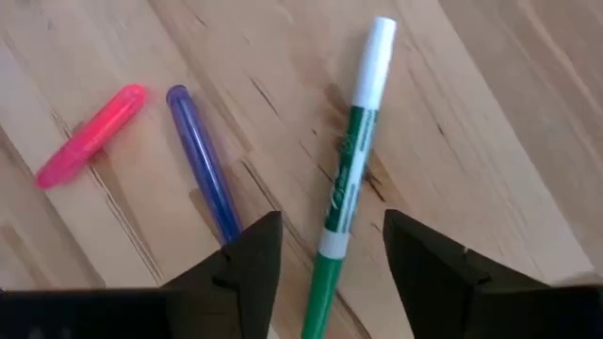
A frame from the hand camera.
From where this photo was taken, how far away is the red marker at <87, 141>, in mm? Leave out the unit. 149
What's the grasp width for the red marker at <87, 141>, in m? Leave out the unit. 0.013
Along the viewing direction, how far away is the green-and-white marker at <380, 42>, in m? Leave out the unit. 0.104
